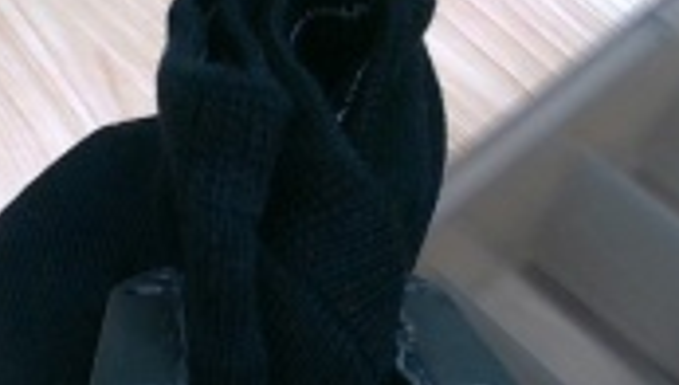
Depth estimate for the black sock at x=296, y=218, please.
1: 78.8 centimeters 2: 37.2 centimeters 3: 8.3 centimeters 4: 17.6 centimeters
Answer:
3
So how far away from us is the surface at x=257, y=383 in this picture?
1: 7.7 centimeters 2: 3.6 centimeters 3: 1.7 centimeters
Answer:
1
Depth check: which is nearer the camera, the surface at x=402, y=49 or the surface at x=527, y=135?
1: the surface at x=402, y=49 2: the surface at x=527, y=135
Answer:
1
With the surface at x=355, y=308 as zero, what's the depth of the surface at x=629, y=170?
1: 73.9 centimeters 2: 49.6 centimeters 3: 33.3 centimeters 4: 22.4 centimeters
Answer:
4
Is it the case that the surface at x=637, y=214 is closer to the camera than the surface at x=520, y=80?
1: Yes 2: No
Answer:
1
